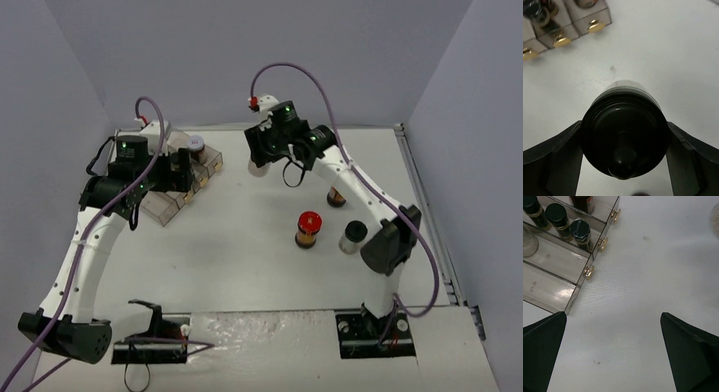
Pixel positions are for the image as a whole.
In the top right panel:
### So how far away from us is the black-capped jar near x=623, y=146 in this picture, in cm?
Estimated at 10.2 centimeters.

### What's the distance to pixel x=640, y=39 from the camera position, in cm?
Somewhere near 40.9 centimeters.

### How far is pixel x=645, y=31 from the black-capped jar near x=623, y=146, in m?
Roughly 0.358 meters in a straight line.

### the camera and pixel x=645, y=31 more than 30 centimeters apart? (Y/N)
Y

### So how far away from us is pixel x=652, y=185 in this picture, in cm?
About 39.2 centimeters from the camera.

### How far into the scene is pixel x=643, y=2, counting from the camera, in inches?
Somewhere near 16.3 inches.

